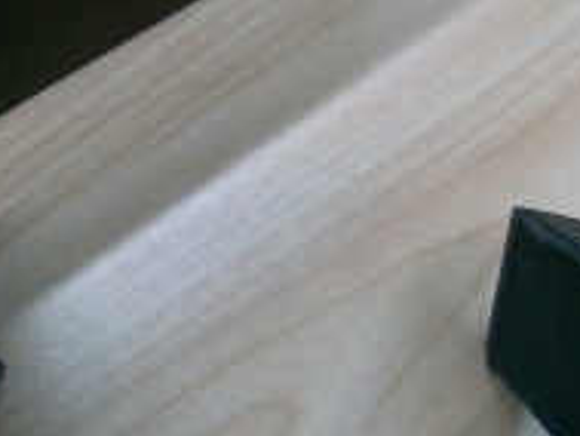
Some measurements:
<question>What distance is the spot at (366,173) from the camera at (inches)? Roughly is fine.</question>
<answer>5 inches</answer>
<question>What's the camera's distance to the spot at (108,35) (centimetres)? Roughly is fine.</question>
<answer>12 centimetres</answer>
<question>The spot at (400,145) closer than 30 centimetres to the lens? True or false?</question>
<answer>true</answer>
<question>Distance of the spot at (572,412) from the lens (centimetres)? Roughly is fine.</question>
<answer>8 centimetres</answer>
